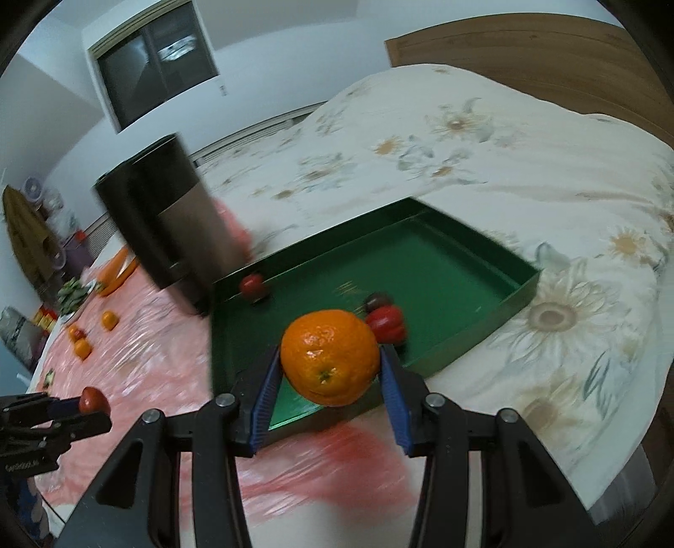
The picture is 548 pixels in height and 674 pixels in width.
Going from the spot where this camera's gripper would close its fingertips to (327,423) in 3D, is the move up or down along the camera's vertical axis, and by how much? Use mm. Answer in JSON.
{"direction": "down", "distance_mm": 61}

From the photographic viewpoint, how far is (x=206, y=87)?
1.341m

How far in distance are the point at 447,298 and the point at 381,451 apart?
155mm

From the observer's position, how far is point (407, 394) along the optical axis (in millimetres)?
81

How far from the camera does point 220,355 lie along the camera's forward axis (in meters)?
0.232

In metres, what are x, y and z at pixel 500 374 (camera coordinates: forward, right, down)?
(0.154, 0.127, 0.069)

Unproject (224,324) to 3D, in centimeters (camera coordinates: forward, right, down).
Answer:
(27.9, -12.1, 4.8)

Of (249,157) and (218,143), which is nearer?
(249,157)

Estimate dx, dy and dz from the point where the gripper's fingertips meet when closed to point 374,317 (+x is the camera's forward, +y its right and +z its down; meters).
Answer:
(0.068, 0.033, -0.010)

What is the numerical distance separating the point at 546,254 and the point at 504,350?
13.8cm

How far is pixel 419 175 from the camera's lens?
42.7cm

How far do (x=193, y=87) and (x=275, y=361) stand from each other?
214.3 centimetres

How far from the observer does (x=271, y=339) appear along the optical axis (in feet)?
0.827

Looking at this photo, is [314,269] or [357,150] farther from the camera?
[357,150]

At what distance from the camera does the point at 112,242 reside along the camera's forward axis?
0.852m

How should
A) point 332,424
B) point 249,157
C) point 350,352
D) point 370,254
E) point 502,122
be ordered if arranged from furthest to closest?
point 249,157, point 502,122, point 370,254, point 332,424, point 350,352

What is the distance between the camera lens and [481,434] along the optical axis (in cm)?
6.0

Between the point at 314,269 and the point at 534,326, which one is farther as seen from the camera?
the point at 314,269

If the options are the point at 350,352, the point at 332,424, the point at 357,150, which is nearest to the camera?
the point at 350,352

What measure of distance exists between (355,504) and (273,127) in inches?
83.77

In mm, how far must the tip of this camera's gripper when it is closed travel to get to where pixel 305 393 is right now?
33

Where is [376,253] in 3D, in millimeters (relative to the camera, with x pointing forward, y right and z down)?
(311, 56, -36)

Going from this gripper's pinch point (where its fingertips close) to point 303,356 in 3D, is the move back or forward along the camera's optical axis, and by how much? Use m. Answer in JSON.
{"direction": "back", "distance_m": 0.031}

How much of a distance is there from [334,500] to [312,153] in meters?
0.803

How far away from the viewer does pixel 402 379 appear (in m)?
0.089

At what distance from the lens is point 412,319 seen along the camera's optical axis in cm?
22.4

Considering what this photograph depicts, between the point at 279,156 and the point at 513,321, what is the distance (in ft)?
2.867
